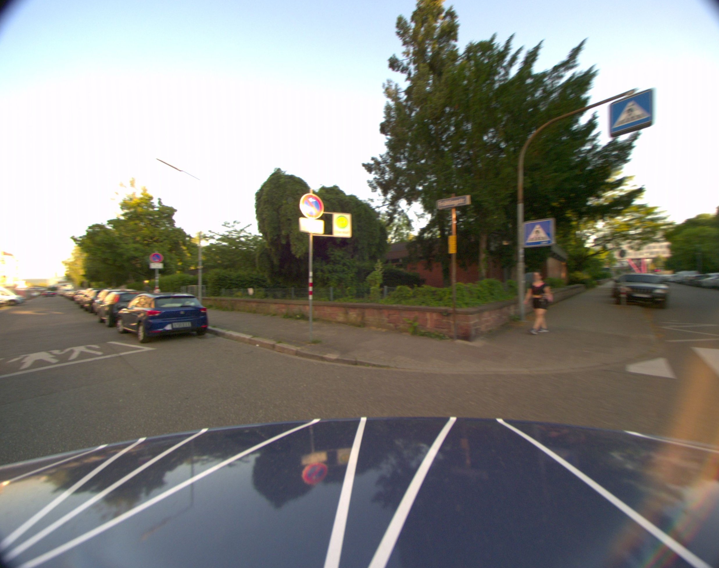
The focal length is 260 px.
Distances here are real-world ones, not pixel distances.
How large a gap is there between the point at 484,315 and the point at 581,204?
38.2ft

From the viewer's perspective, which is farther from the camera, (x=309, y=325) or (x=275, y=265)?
(x=275, y=265)

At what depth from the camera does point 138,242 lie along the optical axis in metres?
33.0

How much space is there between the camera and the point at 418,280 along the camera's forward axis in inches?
807

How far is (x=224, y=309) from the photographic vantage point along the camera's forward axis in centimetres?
1508

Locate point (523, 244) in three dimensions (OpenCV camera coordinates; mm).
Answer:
(5268, -1254, 8389)

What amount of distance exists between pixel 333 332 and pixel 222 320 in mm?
6400

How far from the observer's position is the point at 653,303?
41.7 feet

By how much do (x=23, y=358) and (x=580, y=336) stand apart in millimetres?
14755

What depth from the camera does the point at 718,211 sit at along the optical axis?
1343 inches

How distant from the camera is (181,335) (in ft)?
25.9

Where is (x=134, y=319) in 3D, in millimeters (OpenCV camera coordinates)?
(-6568, 1038, 7860)

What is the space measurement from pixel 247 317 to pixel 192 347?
4951 millimetres

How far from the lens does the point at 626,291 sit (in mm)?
13146

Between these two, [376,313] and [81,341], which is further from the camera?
[81,341]

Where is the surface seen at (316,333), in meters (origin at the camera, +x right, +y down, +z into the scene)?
(-1.33, 1.52, 8.18)

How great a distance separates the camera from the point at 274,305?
1154 centimetres

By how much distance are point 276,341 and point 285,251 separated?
4832 millimetres

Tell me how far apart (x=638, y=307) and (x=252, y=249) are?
22.9 metres

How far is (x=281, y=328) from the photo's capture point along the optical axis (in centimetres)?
934

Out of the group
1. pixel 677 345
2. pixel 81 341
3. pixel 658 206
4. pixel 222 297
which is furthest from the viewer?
pixel 658 206

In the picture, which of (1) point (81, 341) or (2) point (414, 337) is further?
(1) point (81, 341)

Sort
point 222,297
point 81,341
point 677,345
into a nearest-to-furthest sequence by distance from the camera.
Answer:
point 677,345, point 81,341, point 222,297
